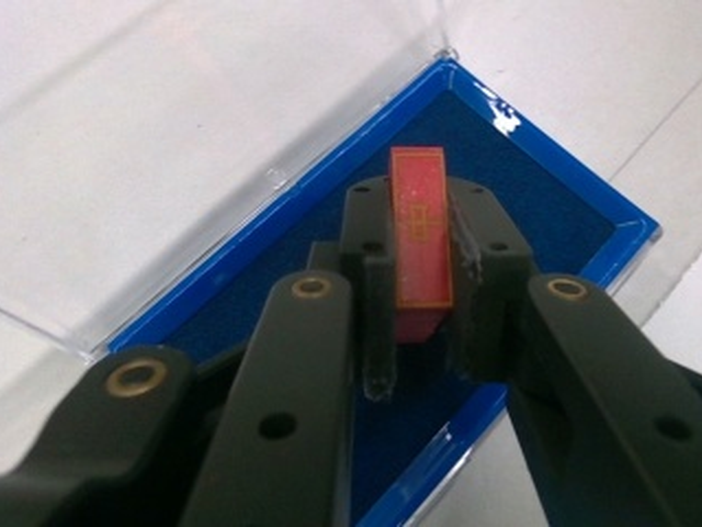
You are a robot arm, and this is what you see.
How far is the spot at pixel (457, 170) away from the open case near (575, 207)?
approx 0.036 m

Any idea how far the spot at pixel (172, 319) is from the spot at pixel (637, 218)?
~0.131 m

In this image, is the spot at pixel (319, 31) over 0.2 m away from the camera? (Y/N)
N

Distance from the spot at pixel (172, 323) to the spot at pixel (95, 86)?
approx 0.096 m

What distance is the open case near (575, 207) from the camera at?
Looks like 0.133 m.

Find the depth of the spot at pixel (637, 218).
That's 0.130 m.

